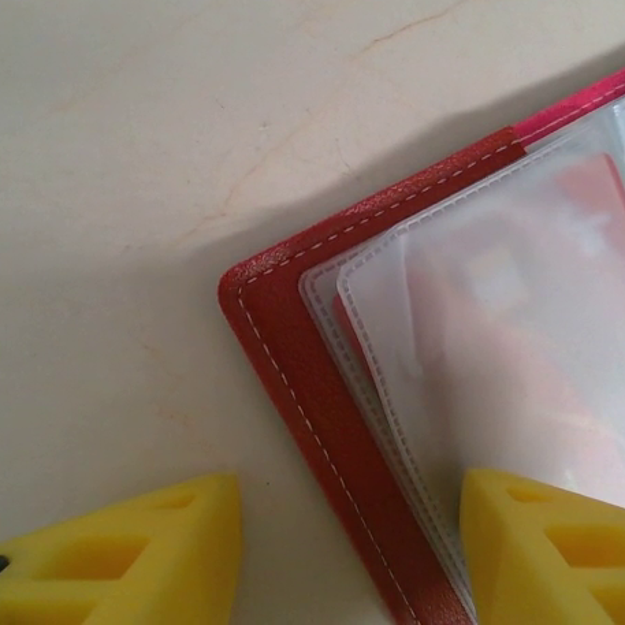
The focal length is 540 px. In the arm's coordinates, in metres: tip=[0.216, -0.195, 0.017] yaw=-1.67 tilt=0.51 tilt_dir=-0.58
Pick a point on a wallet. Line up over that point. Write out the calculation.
Wallet: pixel (542, 309)
Going straight down, the gripper lands at: (347, 492)
Error right in the picture ≈ 0.038 m
Error up in the picture ≈ 0.032 m
Picture right, in the arm's axes = (cos(yaw), sin(yaw)) = (cos(-1.67), sin(-1.67)) = (-0.099, -0.995)
Picture up, in the arm's axes = (-sin(yaw), cos(yaw)) = (0.995, -0.099)
Move = error right × picture right + error up × picture up = 0.038 × (-0.099, -0.995) + 0.032 × (0.995, -0.099) = (0.028, -0.041) m
Goal = tip + move = (0.216, -0.195) + (0.028, -0.041) = (0.244, -0.236) m
Distance to move = √(0.028² + (-0.041)²) = 0.050 m
Lined up to begin with (within 0.02 m)? 0.050 ≥ 0.02, so no
